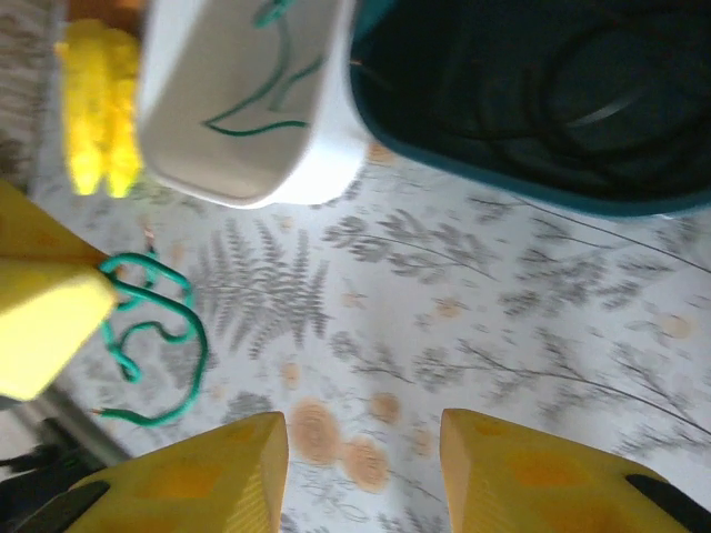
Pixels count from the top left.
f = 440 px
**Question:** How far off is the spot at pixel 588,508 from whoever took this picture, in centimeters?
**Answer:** Looks like 5.9 centimeters.

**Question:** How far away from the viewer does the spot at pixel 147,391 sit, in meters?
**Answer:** Its depth is about 0.380 meters.

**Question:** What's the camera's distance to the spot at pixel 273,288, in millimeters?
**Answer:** Looks like 299 millimeters.

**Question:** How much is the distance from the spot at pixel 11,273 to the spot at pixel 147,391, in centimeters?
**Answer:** Estimated: 32.0 centimeters.

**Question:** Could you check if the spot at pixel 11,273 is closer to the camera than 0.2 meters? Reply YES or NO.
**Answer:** YES.

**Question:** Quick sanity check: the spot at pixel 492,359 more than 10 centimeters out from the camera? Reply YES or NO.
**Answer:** YES.

